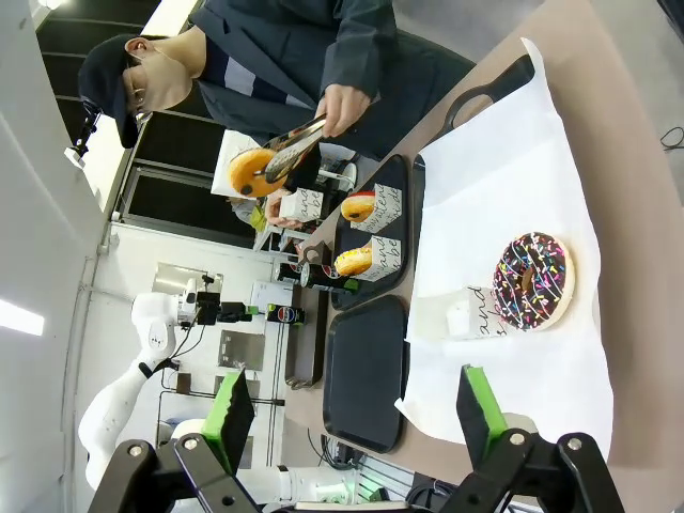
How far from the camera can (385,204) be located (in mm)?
657

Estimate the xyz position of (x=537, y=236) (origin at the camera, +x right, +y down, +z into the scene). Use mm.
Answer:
(182, -26, 332)

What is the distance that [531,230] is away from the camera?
37.1cm

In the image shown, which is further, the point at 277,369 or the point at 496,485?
the point at 277,369

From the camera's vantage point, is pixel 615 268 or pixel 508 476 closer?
pixel 508 476

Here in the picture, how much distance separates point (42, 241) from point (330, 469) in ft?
8.21

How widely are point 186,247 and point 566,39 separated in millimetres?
3966

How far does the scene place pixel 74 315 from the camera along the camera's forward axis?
2972 millimetres

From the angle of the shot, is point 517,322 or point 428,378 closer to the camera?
point 517,322

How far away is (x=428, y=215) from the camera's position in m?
0.56

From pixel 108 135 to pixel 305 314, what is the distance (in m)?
3.38

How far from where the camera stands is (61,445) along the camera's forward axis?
2.65 m

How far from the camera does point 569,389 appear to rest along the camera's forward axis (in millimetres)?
289

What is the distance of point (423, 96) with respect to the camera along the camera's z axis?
716mm

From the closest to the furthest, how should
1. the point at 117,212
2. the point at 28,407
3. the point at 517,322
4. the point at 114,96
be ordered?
the point at 517,322
the point at 114,96
the point at 28,407
the point at 117,212

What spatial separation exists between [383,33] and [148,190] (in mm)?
3877

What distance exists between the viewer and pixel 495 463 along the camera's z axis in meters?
0.08

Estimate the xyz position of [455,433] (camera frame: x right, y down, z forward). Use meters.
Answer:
(0.128, 0.191, 0.397)

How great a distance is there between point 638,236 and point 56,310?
3488 millimetres

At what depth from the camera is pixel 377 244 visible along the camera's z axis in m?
0.65

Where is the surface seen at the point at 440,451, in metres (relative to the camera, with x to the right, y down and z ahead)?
(0.128, 0.244, 0.454)

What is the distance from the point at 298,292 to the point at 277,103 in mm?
617

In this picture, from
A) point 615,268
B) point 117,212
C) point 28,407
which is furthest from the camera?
point 117,212
